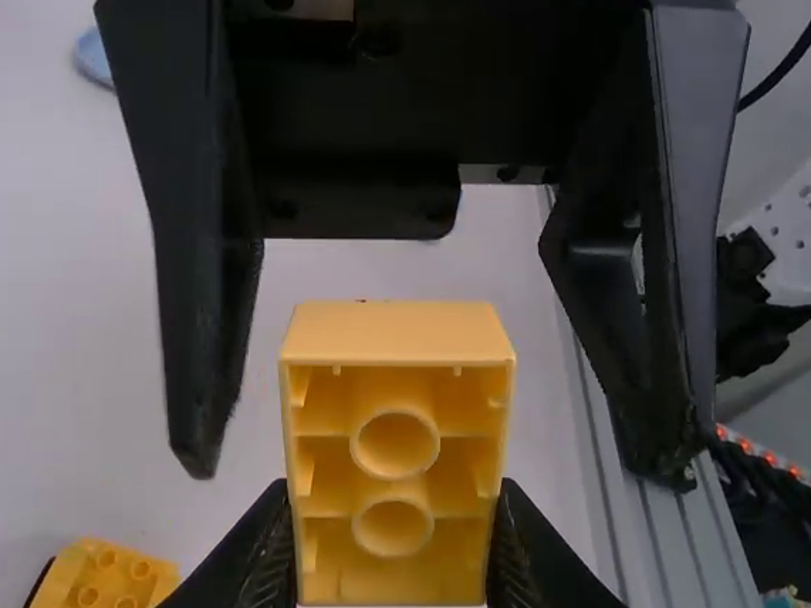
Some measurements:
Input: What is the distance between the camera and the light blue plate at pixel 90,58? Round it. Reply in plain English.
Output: The range from the camera to the light blue plate at pixel 90,58 is 19 in.
